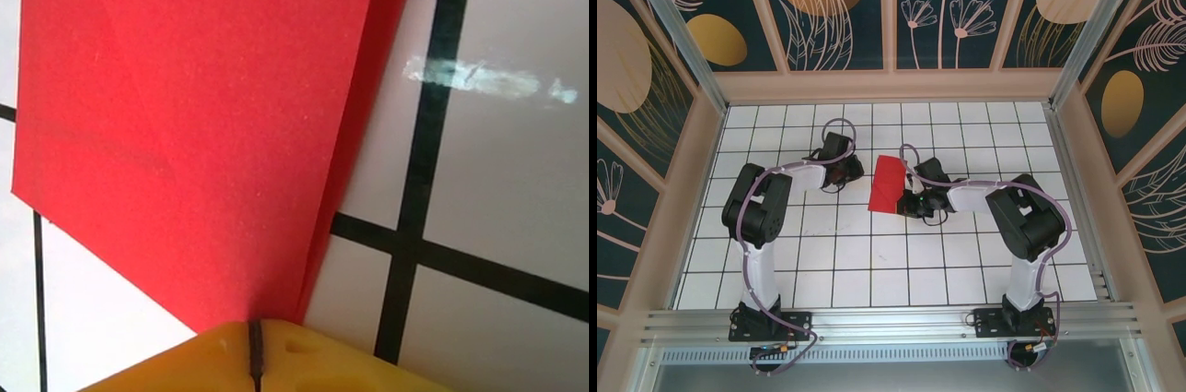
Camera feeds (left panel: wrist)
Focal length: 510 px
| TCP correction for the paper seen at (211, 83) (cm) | 0.8 to the left, 4.6 up |
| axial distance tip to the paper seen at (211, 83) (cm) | 1.7 |
